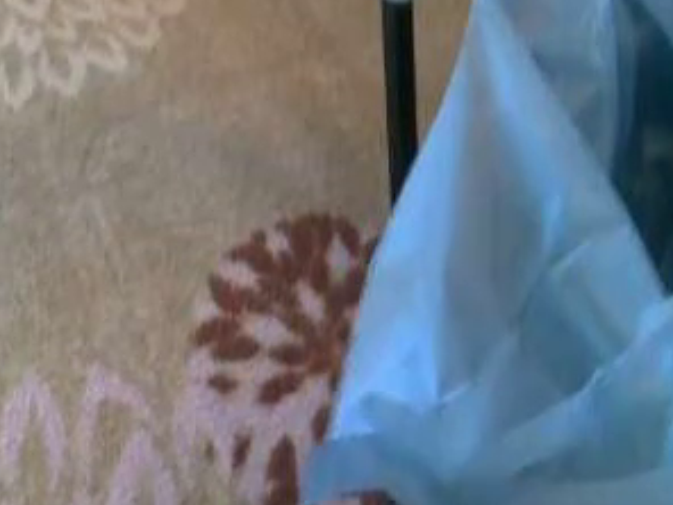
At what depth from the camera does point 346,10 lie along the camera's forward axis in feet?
2.537

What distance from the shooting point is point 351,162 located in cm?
64.0

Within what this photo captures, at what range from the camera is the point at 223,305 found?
533 mm

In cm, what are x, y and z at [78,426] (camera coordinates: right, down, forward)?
(-16.7, 8.4, 46.0)

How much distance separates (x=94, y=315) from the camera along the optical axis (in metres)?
0.511

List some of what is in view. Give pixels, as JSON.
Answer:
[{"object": "hanging garbage bag", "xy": [660, 258]}]

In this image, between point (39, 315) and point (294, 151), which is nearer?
point (39, 315)

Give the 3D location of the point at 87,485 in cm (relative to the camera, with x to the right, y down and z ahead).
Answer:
(-15.4, 10.8, 43.9)

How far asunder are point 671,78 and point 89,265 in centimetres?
38.9

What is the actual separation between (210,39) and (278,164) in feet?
0.485

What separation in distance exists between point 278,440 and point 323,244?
0.472ft

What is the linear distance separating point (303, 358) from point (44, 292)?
0.190 metres

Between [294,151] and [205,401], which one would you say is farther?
[294,151]

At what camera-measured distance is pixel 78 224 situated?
55.6 cm

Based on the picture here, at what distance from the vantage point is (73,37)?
68.2cm

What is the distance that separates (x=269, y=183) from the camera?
2.007 feet

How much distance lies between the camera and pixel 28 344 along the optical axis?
48.7 centimetres

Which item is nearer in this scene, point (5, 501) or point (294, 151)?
point (5, 501)
